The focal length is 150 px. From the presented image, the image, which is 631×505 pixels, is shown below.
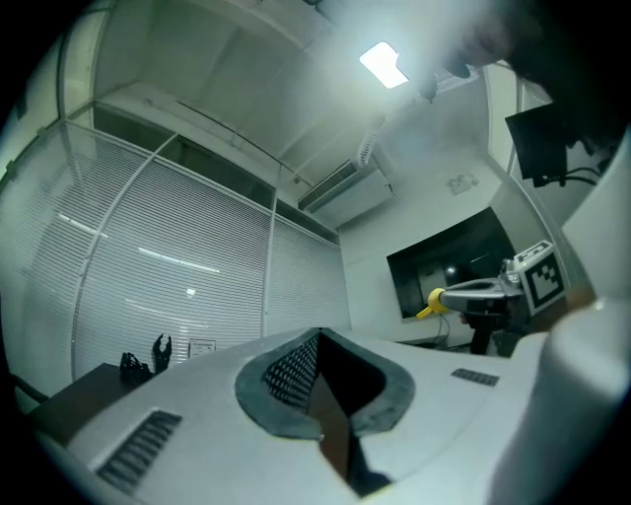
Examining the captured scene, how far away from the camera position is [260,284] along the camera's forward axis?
1.22 m

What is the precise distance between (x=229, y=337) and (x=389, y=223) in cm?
232.4

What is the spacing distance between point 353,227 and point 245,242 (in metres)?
1.81

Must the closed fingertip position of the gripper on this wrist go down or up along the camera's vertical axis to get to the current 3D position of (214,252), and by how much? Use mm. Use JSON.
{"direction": "up", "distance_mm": 56}

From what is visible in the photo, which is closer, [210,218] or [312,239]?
[210,218]

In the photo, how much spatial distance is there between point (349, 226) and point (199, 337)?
2.48 m

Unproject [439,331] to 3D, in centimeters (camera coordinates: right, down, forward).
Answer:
(125.8, 82.2, 119.5)

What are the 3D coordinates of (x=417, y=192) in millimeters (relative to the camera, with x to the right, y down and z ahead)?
(1486, -912, 1910)

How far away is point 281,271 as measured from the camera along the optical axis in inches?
56.58

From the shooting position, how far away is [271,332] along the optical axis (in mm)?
1121

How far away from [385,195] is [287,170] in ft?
5.07

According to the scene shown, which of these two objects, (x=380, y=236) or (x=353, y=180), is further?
(x=380, y=236)

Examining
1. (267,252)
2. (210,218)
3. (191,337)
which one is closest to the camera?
(191,337)

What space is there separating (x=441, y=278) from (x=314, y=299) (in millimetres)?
1346

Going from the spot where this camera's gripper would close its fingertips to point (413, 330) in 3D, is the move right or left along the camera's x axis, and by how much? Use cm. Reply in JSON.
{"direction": "right", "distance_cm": 106.2}

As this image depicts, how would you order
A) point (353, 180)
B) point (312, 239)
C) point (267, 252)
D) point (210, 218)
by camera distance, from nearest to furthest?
point (210, 218) → point (267, 252) → point (353, 180) → point (312, 239)

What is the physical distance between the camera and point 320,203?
2.05 meters

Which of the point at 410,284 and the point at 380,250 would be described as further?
the point at 380,250

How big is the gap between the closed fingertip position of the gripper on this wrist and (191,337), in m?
1.09

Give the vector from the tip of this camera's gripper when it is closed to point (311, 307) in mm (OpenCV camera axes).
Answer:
(-90, 528, 1437)

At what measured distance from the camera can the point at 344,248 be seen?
247.2 cm

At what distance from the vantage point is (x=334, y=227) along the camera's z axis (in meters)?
2.52

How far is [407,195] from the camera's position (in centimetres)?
200.8

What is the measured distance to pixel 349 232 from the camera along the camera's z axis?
2.52m

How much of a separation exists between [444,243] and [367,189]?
1.13 meters

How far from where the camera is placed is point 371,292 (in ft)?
6.29

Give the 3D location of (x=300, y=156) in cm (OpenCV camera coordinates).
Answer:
(-28.8, -151.8, 207.5)
